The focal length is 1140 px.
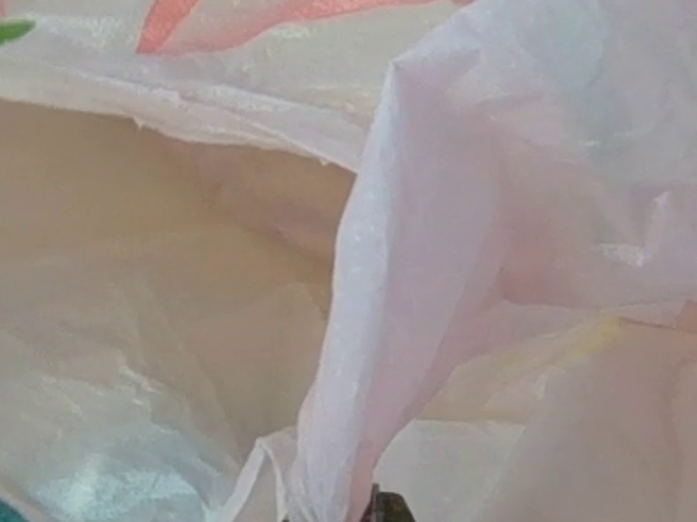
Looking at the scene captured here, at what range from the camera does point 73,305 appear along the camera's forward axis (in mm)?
294

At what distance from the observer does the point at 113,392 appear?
288mm

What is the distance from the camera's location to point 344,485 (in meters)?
0.126

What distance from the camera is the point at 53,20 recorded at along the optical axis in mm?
239

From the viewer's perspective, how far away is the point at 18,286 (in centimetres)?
28.8

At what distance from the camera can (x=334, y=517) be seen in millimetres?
124
